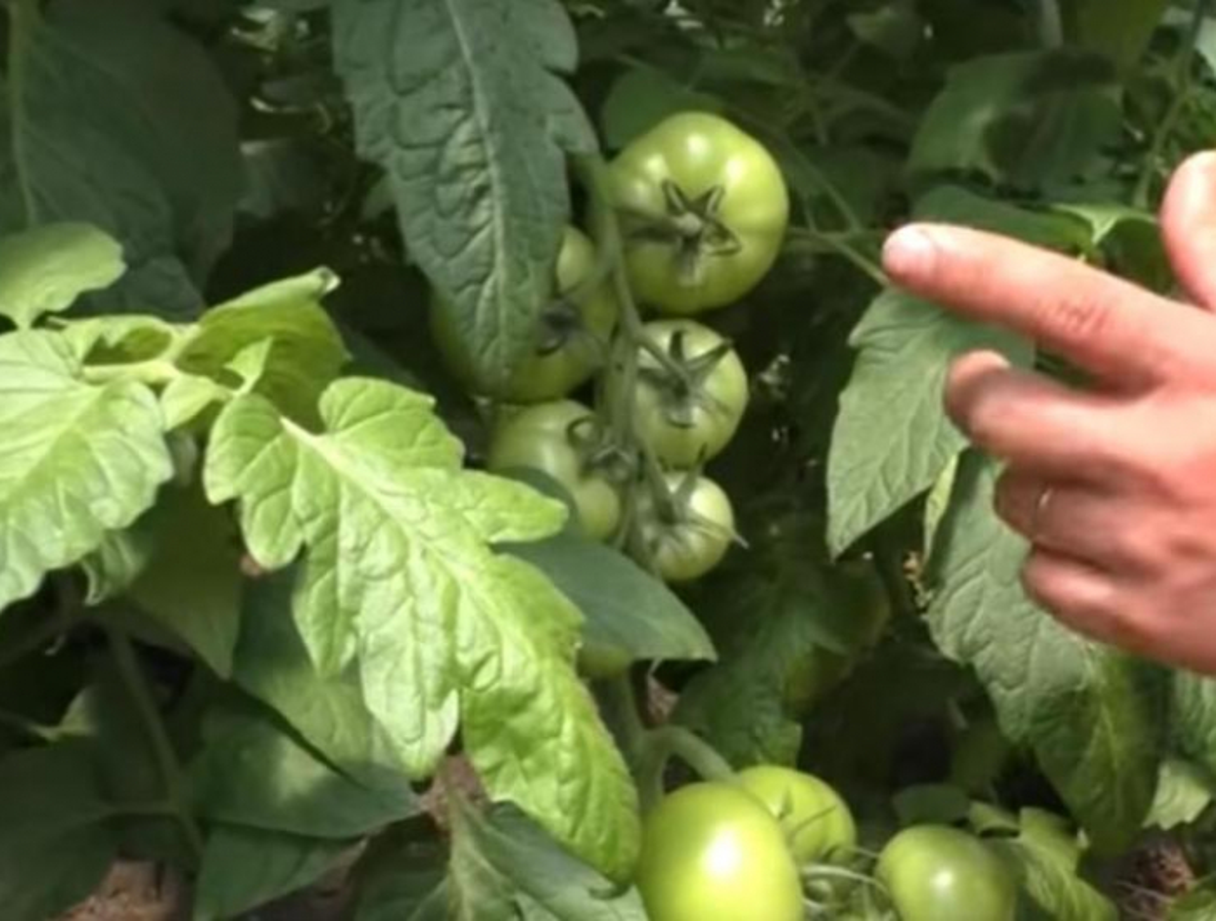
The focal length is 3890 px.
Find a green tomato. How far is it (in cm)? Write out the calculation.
Pixel: (699, 212)
Edges: (695, 112), (700, 311)
Size in the image = sqrt((700 - 695)^2 + (311 - 112)^2) = 199 px
Actual size: about 6.0 cm
Distance from the camera = focal length * actual size / size in the image = 3890 * 6.0 / 199 = 117.3 cm
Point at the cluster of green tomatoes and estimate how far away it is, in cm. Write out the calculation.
Pixel: (674, 360)
Edges: (598, 537), (706, 113)
Size in the image = sqrt((706 - 598)^2 + (537 - 113)^2) = 438 px
Actual size: about 13.0 cm
Distance from the camera = focal length * actual size / size in the image = 3890 * 13.0 / 438 = 115.5 cm
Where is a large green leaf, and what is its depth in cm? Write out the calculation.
Pixel: (431, 598)
Edges: (257, 397), (633, 859)
Size in the image = sqrt((633 - 257)^2 + (859 - 397)^2) = 596 px
Actual size: about 14.6 cm
Distance from the camera = focal length * actual size / size in the image = 3890 * 14.6 / 596 = 95.3 cm
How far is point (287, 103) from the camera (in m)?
1.30
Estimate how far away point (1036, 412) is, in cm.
96.5
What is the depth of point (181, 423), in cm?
95.4
